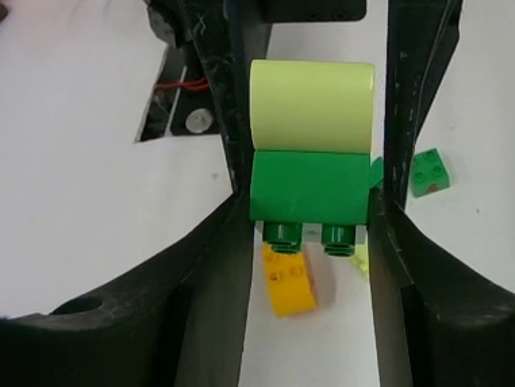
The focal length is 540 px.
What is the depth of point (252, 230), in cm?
13.7
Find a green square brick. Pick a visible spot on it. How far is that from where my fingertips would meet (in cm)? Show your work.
Where the fingertips would meet: pixel (312, 201), depth ≈ 14.9 cm
Green square brick: pixel (296, 186), depth ≈ 14.2 cm
Ahead = object depth - fingertip depth = 14.2 - 14.9 = -0.7 cm
Right of the fingertips ≈ -0.4 cm
Down from the fingertips ≈ -0.5 cm
Distance = √(ahead² + right² + down²) = √((-0.7)² + (-0.4)² + (-0.5)²) = 0.9 cm
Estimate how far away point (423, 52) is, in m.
0.14
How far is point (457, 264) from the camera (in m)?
0.09
